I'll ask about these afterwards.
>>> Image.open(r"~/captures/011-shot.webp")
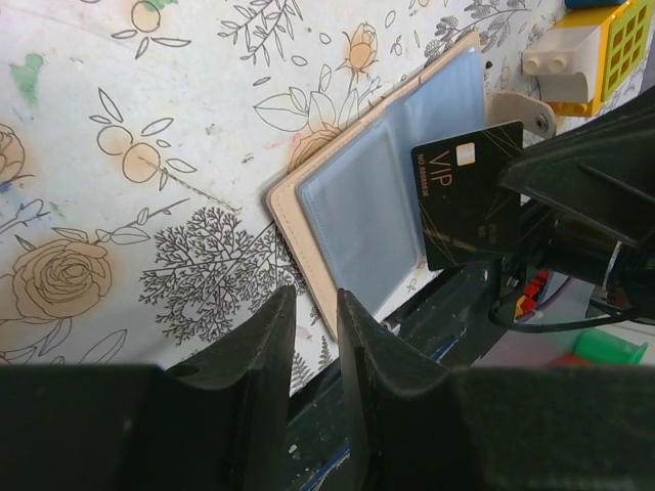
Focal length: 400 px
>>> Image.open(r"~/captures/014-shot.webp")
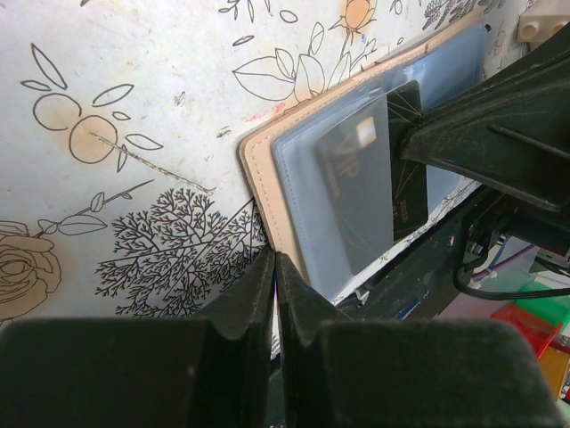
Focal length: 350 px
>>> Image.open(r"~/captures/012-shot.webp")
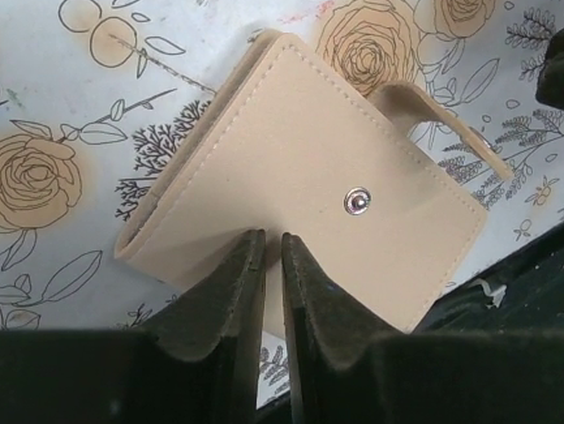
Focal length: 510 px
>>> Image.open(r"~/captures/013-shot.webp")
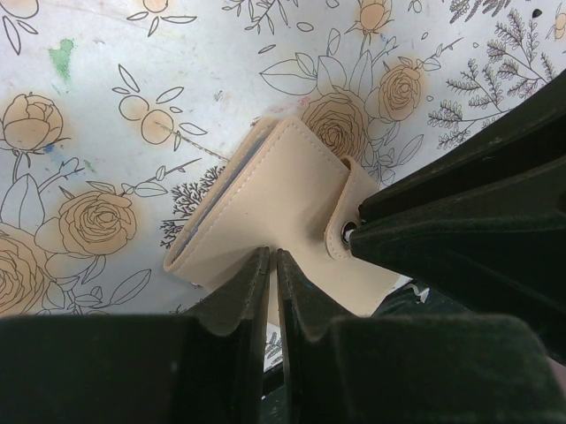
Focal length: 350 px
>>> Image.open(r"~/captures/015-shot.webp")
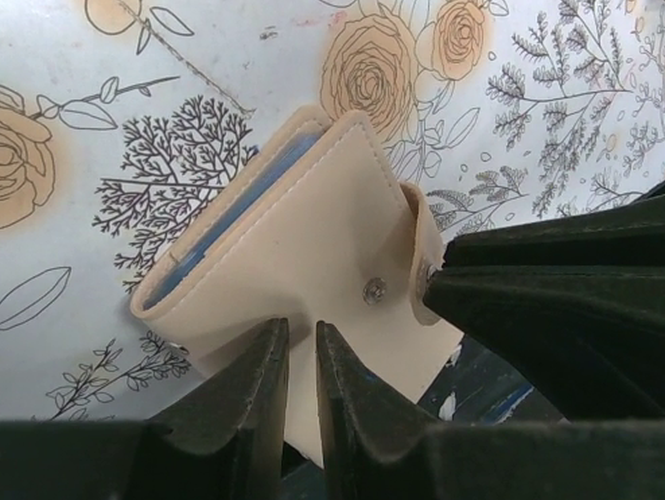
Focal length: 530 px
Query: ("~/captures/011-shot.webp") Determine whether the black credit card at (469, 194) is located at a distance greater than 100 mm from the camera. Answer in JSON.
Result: {"answer": true}
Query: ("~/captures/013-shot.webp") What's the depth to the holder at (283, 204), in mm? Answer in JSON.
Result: {"answer_mm": 145}
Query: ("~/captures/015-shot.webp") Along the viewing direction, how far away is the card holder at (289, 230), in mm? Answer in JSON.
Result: {"answer_mm": 139}
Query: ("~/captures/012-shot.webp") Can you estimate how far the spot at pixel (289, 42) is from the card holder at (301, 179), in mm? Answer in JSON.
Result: {"answer_mm": 39}
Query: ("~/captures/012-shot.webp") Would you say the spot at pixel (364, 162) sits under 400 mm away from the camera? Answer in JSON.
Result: {"answer": true}
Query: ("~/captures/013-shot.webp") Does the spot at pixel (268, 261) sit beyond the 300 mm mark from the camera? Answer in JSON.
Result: {"answer": false}
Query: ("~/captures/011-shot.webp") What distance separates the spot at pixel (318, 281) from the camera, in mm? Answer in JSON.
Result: {"answer_mm": 189}
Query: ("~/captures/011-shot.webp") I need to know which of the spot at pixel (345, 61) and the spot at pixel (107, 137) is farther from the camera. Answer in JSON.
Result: {"answer": "spot at pixel (345, 61)"}
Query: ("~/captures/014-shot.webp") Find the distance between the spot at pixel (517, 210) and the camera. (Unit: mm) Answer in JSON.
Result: {"answer_mm": 336}
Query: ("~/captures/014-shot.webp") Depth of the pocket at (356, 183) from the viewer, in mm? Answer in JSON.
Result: {"answer_mm": 155}
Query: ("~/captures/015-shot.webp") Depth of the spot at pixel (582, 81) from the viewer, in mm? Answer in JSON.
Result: {"answer_mm": 239}
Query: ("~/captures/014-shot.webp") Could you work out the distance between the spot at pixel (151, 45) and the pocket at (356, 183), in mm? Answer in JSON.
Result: {"answer_mm": 99}
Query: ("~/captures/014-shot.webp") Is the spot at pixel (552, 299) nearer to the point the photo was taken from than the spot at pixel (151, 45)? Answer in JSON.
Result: {"answer": false}
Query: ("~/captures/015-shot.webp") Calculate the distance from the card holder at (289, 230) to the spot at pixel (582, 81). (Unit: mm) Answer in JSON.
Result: {"answer_mm": 173}
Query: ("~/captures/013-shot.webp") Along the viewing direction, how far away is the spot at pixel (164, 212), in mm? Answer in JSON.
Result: {"answer_mm": 139}
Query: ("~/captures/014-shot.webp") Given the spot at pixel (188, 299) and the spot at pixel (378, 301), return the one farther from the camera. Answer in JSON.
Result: {"answer": "spot at pixel (378, 301)"}
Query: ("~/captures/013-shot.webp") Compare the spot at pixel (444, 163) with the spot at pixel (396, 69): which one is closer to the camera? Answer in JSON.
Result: {"answer": "spot at pixel (444, 163)"}
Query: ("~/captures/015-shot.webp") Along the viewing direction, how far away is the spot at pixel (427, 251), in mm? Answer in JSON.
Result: {"answer_mm": 156}
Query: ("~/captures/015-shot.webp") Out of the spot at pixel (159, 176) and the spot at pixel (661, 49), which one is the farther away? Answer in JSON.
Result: {"answer": "spot at pixel (661, 49)"}
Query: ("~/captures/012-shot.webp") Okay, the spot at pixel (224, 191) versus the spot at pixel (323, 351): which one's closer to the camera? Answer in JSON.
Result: {"answer": "spot at pixel (323, 351)"}
